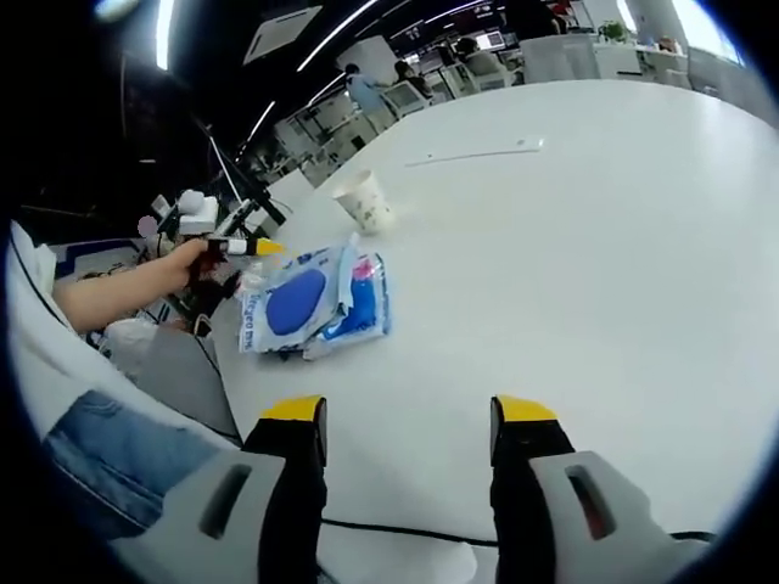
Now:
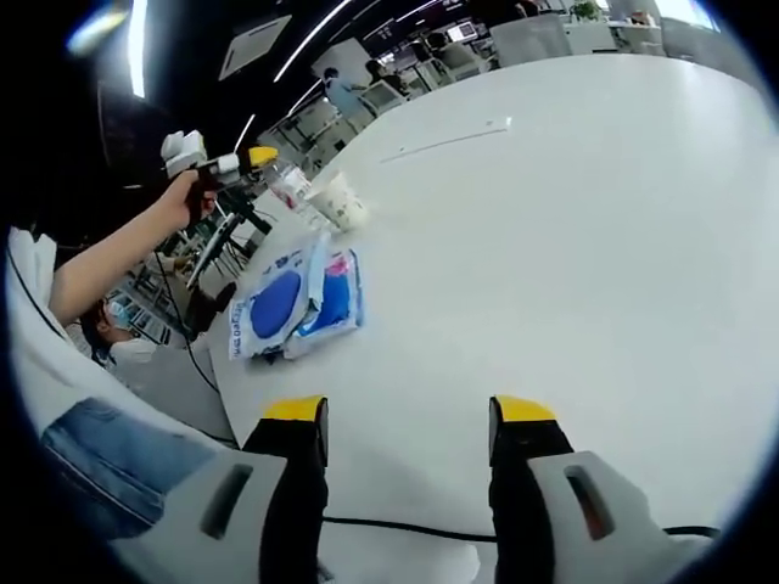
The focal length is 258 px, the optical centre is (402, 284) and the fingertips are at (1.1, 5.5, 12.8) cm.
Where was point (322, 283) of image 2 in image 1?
[350, 287]
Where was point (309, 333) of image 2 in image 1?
[334, 337]
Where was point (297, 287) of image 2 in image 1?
[321, 288]
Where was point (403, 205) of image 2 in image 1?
[433, 214]
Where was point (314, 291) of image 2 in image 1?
[343, 295]
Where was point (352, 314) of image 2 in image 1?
[379, 321]
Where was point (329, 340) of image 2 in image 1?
[352, 345]
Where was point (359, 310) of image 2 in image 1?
[386, 318]
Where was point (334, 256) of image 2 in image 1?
[359, 258]
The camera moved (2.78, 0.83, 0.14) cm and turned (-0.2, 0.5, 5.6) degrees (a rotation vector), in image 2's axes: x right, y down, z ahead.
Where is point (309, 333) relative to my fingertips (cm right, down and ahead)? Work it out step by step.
In image 1: (334, 337)
Lens distortion: too large to triangulate
Depth ≈ 23.2 cm
Right of the camera ≈ -8.8 cm
Down from the camera ≈ 4.7 cm
Offset = (right, down, depth) − fingertips = (-8.8, 4.7, 23.2) − (1.1, 5.5, 12.8) = (-9.9, -0.8, 10.4) cm
If I closed now, would that point be between the fingertips? no
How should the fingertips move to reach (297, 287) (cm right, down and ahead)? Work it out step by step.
In image 1: (321, 288)
Lens distortion: too large to triangulate
Depth ≈ 27.8 cm
Right of the camera ≈ -12.0 cm
Down from the camera ≈ 0.3 cm
Offset = (right, down, depth) − fingertips = (-12.0, 0.3, 27.8) − (1.1, 5.5, 12.8) = (-13.1, -5.2, 15.0) cm
If I closed now, would that point be between the fingertips? no
